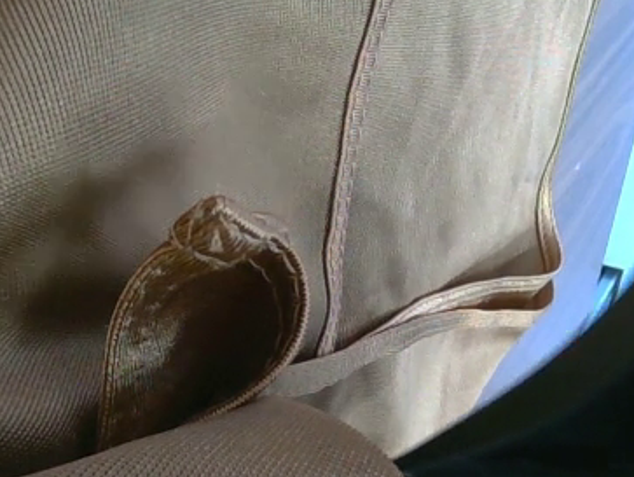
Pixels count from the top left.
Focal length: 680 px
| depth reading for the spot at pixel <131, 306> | 9 centimeters |
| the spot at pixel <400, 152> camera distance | 18 centimeters |
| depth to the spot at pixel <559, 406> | 12 centimeters |
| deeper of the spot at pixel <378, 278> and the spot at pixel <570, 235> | the spot at pixel <570, 235> |
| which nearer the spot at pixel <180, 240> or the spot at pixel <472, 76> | the spot at pixel <180, 240> |
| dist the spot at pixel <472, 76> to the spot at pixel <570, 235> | 20 centimeters |
